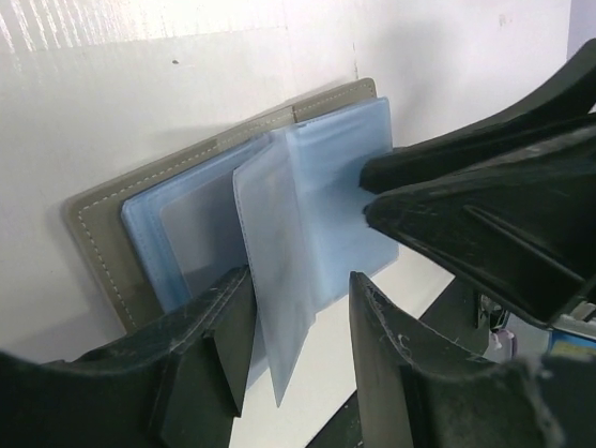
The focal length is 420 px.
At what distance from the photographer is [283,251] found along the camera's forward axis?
173 mm

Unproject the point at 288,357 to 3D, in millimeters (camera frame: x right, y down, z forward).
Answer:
(-4, 56, 177)

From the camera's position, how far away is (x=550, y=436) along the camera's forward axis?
0.029 metres

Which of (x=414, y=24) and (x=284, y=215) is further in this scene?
(x=414, y=24)

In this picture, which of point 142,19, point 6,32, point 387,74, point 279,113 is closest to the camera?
point 6,32

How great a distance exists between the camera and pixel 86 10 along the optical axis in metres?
0.125

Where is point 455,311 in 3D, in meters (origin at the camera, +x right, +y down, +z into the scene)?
(0.147, 0.081, 0.384)

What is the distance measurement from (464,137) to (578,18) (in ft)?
1.820

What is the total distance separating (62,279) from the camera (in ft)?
0.425

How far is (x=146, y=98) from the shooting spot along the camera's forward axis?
14.1 centimetres

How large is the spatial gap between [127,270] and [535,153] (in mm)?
150

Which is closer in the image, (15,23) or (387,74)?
(15,23)

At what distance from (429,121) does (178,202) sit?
20.6 centimetres

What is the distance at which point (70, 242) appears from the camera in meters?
0.130

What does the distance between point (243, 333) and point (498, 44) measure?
369mm

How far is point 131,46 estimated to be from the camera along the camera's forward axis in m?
0.135

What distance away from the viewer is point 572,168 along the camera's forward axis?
136mm

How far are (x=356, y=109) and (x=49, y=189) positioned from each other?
0.446 ft

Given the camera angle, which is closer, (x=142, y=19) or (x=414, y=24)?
(x=142, y=19)

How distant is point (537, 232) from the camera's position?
0.496 feet

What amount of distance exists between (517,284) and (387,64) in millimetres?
148

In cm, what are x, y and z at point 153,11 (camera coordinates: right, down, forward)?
(-4.7, -6.9, 13.9)

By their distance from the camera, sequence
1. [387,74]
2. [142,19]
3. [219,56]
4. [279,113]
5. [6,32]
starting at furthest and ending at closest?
[387,74], [279,113], [219,56], [142,19], [6,32]
